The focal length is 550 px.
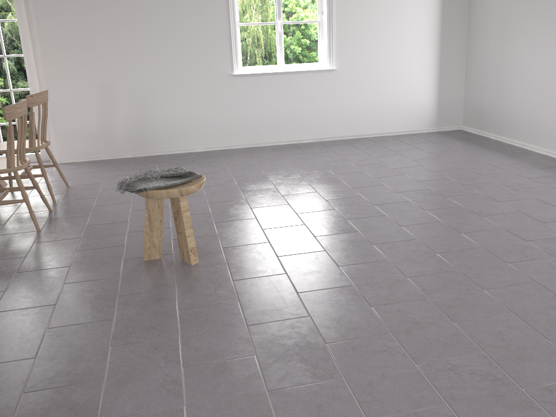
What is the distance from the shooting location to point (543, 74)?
541 cm

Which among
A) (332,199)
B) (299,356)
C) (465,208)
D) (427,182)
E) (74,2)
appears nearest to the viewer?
(299,356)

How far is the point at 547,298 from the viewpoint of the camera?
2.64m

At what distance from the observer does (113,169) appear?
573 centimetres

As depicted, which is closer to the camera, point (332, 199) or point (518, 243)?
point (518, 243)

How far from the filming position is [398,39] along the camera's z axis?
6.52 metres

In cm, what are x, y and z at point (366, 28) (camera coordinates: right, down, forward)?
(104, -212, 640)

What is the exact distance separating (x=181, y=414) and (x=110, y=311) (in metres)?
0.93

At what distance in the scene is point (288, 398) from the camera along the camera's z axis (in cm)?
203

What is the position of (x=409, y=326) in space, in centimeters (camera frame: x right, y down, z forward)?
(59, 53, 246)

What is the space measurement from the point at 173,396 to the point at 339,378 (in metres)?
0.64

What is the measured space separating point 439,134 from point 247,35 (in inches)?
104

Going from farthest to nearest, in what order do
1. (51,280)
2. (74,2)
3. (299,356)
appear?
(74,2) → (51,280) → (299,356)

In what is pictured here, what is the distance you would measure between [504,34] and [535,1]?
1.89ft

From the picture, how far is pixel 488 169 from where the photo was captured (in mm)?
5043

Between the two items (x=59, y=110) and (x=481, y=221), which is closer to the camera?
(x=481, y=221)

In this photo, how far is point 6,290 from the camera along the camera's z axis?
303 cm

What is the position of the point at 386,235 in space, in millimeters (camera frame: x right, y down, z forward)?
(708, 175, 3555)

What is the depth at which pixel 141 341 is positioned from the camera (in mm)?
2458

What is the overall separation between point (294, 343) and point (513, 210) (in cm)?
231

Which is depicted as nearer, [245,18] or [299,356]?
[299,356]

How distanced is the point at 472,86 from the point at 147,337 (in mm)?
5573

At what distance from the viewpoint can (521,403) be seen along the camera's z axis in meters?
1.93
